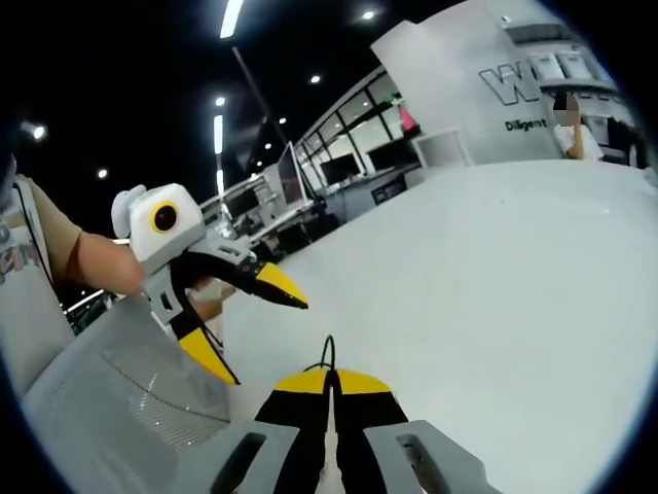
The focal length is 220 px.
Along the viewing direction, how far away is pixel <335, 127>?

roughly 140.4 inches

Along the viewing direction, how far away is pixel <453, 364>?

roughly 5.5 inches

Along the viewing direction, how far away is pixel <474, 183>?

roughly 21.7 inches

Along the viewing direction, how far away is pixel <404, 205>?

roughly 25.5 inches

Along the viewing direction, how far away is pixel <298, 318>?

roughly 12.1 inches

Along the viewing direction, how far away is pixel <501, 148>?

roughly 58.4 inches

